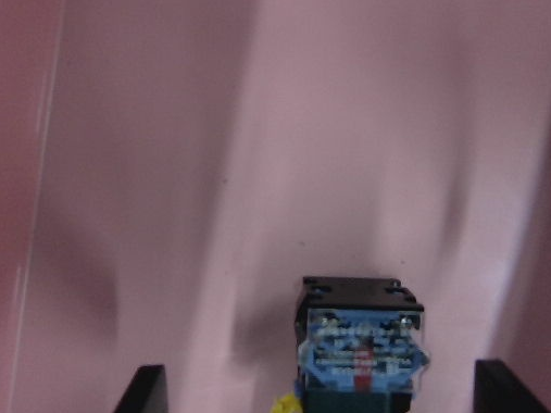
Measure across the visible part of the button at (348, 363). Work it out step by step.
Physical span ≈ 3.7 cm
Opposite edges: (297, 363), (428, 363)
Span in the image = 428 − 297 = 131 px
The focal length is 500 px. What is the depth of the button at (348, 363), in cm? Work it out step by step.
Distance from the camera = focal length × physical span ÷ span in the image = 500 × 3.7 ÷ 131 = 14.1 cm
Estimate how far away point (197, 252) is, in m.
0.166
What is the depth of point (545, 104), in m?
0.161
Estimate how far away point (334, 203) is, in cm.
16.5
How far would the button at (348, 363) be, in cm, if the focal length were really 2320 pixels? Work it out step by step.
Distance from the camera = focal length × physical span ÷ span in the image = 2320 × 3.7 ÷ 131 = 65.5 cm
